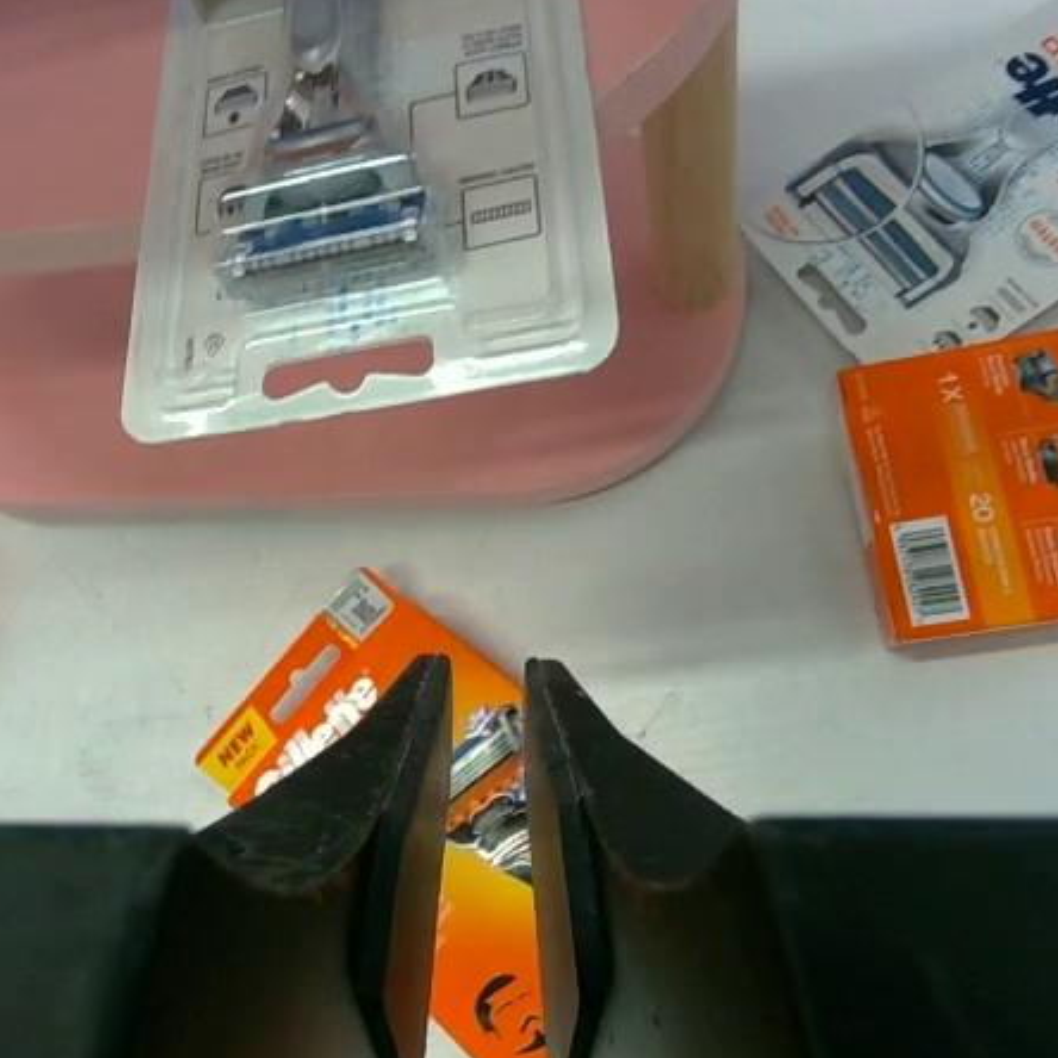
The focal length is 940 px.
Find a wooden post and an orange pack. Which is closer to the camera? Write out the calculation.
Wooden post: at (692, 132), depth: about 27.8 cm
Orange pack: at (358, 644), depth: about 35.0 cm
Comparison: 27.8 < 35.0
Answer: wooden post
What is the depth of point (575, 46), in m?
0.20
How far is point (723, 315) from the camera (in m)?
0.36
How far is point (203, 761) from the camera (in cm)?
34.7
